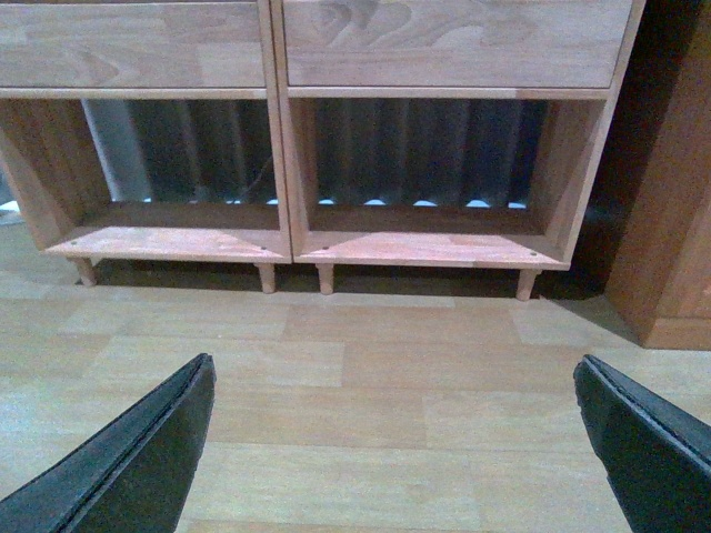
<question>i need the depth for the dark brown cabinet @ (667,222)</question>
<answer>Somewhere near 799 mm.</answer>
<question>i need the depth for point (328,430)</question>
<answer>Somewhere near 736 mm.</answer>
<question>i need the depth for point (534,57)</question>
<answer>Somewhere near 736 mm.</answer>
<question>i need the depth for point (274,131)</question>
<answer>Somewhere near 849 mm.</answer>
